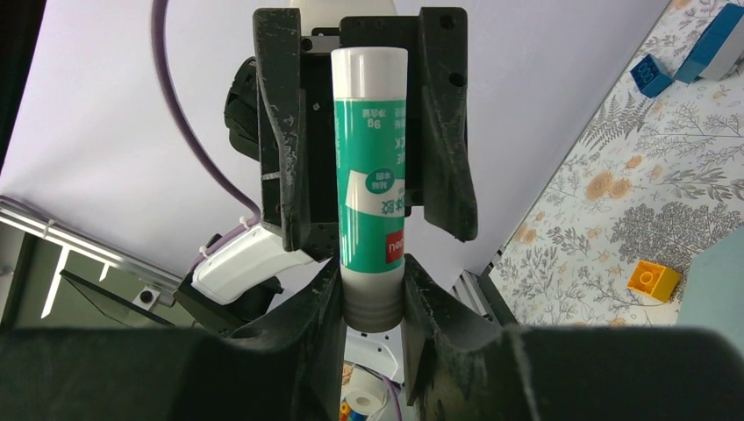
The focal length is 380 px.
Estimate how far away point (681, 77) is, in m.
0.460
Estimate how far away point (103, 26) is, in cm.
64.5
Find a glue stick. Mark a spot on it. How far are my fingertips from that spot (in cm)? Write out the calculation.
Where the fingertips would meet: at (373, 261), depth ≈ 14.9 cm
Glue stick: at (370, 67), depth ≈ 9.1 cm
Ahead = object depth − fingertip depth = 9.1 − 14.9 = -5.8 cm
Right of the fingertips ≈ 0.0 cm
Down from the fingertips ≈ -5.3 cm
Straight-line distance = √(ahead² + right² + down²) = √((-5.8)² + 0.0² + (-5.3)²) = 7.9 cm
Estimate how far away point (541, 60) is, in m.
0.680
